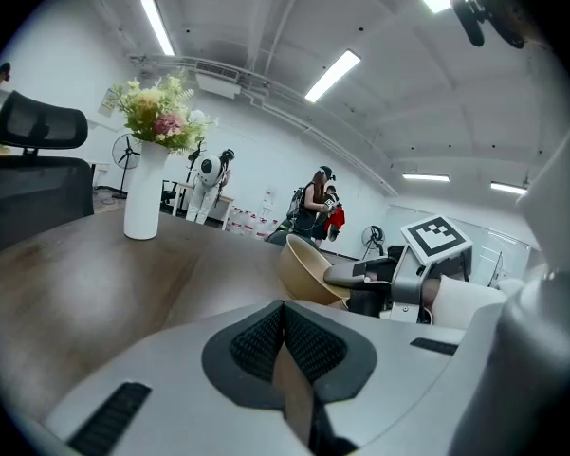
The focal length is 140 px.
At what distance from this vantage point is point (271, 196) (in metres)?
3.170

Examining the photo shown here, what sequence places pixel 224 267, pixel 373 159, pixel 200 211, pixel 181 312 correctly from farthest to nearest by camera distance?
pixel 373 159, pixel 200 211, pixel 224 267, pixel 181 312

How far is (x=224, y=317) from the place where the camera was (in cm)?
7.5

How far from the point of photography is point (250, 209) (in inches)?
121.10

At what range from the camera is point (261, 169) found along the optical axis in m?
2.978

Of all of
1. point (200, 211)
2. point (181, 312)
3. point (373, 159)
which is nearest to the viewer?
point (181, 312)

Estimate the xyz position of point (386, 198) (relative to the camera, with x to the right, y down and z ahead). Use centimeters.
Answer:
(347.6, -101.5, 432.7)

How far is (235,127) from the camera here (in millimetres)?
2606

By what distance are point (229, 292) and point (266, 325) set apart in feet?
0.665

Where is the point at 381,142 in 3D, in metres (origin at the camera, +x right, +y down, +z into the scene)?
(2.657, -2.339, 3.198)

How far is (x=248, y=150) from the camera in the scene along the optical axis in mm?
2807

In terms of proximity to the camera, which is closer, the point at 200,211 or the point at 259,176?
the point at 200,211

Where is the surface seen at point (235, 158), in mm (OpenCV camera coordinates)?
(-1028, -1468, 2763)

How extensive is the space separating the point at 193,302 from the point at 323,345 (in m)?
0.215

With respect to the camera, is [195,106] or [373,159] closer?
[195,106]

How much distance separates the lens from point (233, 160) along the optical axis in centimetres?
275.6

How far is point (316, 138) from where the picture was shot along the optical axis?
2898mm

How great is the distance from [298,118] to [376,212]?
372.6 cm

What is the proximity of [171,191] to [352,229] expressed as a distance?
4656 millimetres

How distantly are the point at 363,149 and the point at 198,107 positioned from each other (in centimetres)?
418.1

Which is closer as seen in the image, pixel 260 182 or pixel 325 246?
pixel 260 182

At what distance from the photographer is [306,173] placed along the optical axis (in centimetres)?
331.7

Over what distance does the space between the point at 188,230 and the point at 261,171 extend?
112.31 inches
